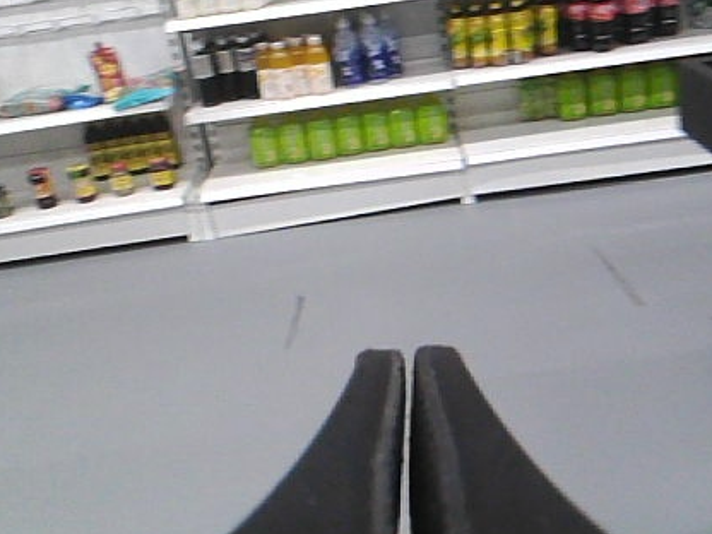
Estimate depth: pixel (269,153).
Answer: 114.2 inches or so.
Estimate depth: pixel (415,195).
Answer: 110.3 inches or so.
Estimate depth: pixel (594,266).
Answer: 90.7 inches or so.
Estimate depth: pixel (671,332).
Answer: 77.4 inches or so.
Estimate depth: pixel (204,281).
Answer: 102.2 inches or so.
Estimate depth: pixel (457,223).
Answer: 105.5 inches or so.
